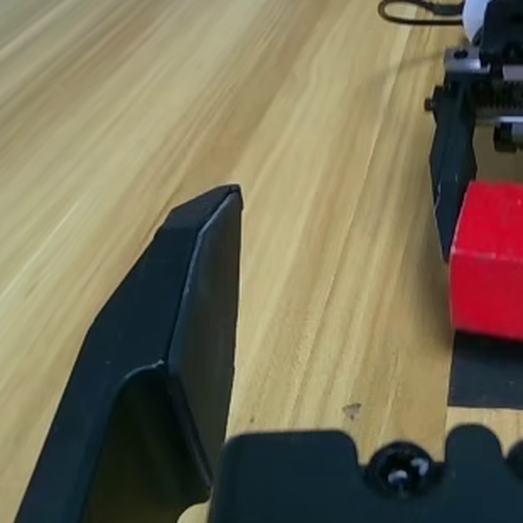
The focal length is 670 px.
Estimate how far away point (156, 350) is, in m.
0.07
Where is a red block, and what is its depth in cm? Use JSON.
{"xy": [510, 262], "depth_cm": 22.8}
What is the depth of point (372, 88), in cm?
42.6
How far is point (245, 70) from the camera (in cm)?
47.2
